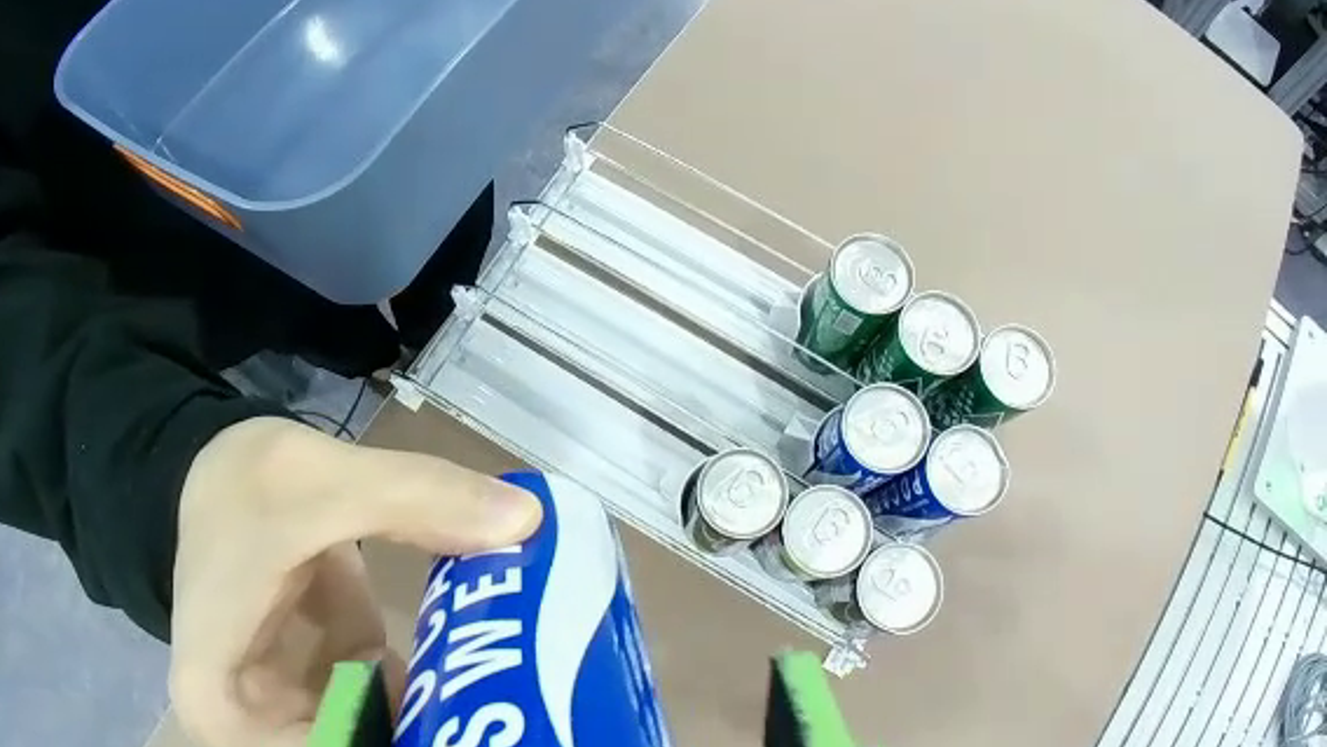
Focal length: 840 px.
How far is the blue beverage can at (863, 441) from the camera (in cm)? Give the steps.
Physical span ≈ 4.8 cm
Edge pixels: (840, 406), (888, 478)
Span in pixels = sqrt((888 - 840)^2 + (478 - 406)^2) = 87 px
Distance = focal length * physical span / span in pixels = 840 * 4.8 / 87 = 46.3 cm
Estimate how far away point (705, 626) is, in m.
0.57
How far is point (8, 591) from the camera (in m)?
1.48
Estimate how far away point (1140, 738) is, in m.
0.64
